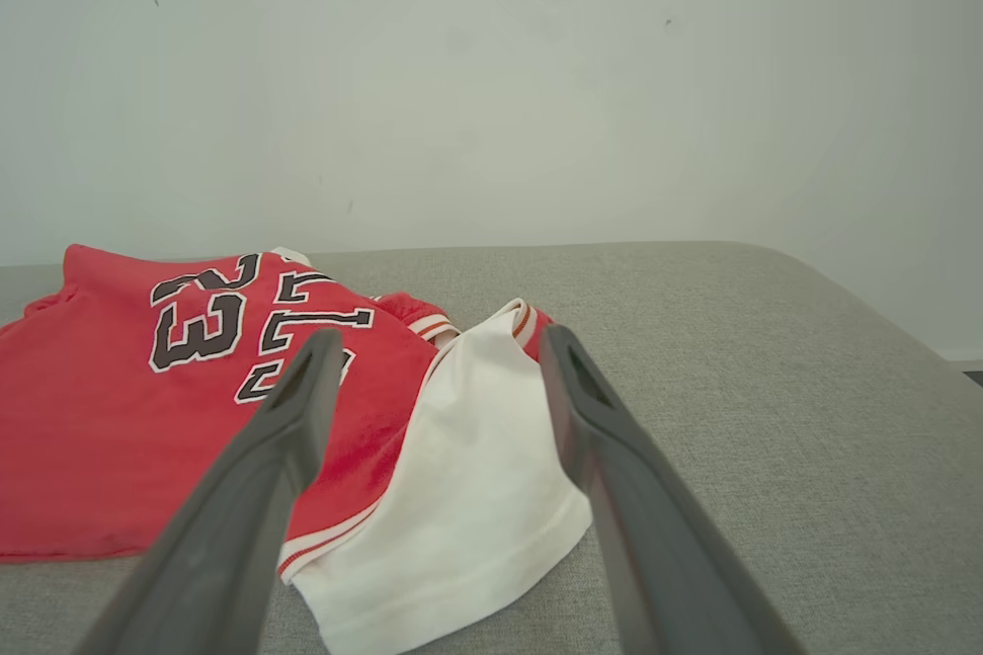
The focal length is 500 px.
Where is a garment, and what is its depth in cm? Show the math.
Pixel: (482, 514)
Endpoints: (399, 456), (554, 565)
Size in pixels = sqrt((554 - 399)^2 + (565 - 456)^2) = 189 px
Actual size: about 7.8 cm
Depth = focal length * actual size / size in pixels = 500 * 7.8 / 189 = 20.6 cm
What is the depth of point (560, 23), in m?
0.549
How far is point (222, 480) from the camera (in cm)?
7.1
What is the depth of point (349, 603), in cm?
17.9
